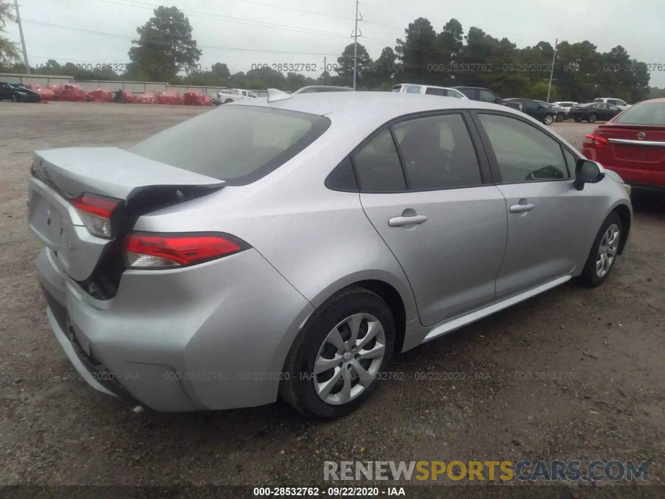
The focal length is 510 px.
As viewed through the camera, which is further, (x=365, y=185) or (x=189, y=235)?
(x=365, y=185)

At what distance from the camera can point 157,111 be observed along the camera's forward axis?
27938mm

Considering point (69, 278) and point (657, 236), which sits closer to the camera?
point (69, 278)

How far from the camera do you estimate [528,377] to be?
2.90 m

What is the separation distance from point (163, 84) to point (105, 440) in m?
58.1

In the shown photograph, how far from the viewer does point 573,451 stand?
2.34 meters

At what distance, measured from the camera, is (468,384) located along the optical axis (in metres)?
2.82

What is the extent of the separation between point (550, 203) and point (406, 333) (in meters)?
1.43

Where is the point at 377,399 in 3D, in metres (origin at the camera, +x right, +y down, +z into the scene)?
(0.24, 0.79, 2.67)

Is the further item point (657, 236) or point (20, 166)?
point (20, 166)

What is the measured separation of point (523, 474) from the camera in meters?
2.20

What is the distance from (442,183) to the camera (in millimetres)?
2766

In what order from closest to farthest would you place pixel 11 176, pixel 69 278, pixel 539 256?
1. pixel 69 278
2. pixel 539 256
3. pixel 11 176

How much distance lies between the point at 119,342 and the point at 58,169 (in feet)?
2.77

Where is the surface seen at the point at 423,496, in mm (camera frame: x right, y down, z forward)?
(372, 1013, 2078)

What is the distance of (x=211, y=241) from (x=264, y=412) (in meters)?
1.07

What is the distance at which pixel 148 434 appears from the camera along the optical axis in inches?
93.1

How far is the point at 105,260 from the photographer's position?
6.31 ft

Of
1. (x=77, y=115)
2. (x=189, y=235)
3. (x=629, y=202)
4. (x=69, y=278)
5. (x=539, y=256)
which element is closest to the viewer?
(x=189, y=235)

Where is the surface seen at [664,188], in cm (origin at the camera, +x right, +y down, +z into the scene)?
(378, -70, 577)

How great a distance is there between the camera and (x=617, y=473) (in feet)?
7.29

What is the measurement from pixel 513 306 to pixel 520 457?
1.51 metres

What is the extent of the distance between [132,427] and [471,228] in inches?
78.8
